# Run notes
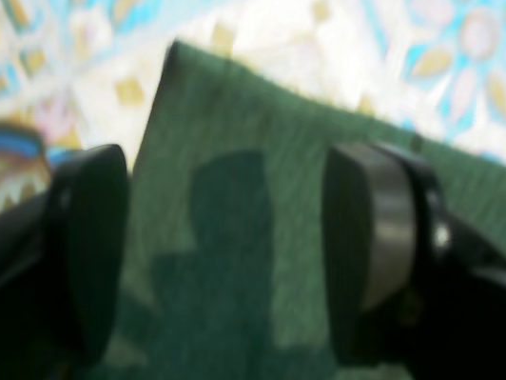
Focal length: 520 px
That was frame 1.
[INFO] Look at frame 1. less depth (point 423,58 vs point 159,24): Point 159,24.
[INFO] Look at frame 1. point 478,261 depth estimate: 79 millimetres.
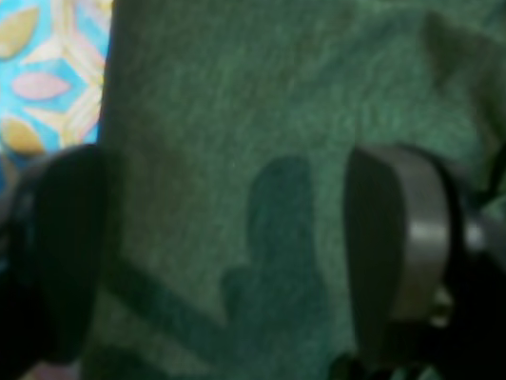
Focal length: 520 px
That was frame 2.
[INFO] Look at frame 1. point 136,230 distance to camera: 154 millimetres.
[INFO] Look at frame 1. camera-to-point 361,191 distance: 89 millimetres.
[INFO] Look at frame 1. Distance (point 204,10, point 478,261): 115 millimetres.
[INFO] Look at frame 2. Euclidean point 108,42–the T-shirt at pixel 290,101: 57 millimetres.
